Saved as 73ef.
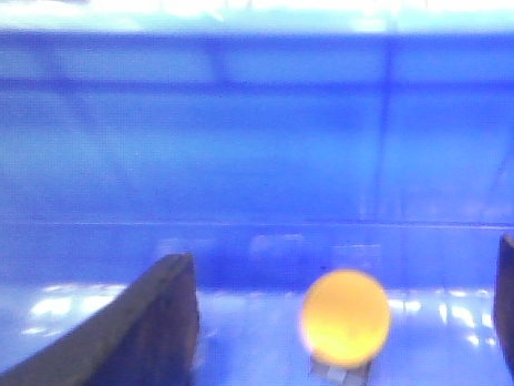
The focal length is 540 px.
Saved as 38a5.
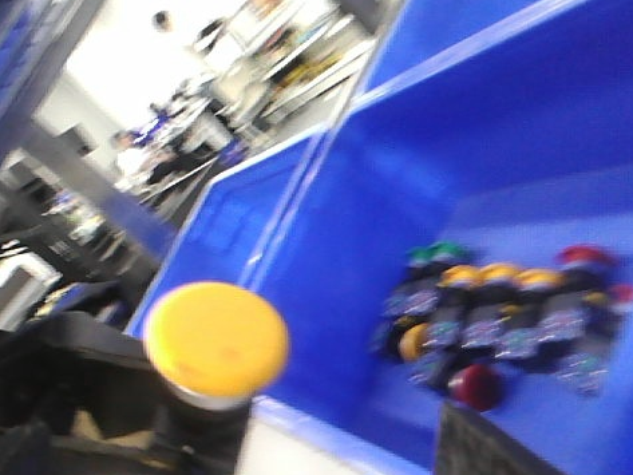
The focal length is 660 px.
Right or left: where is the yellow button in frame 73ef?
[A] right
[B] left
[A]
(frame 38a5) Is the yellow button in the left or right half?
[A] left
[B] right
[A]
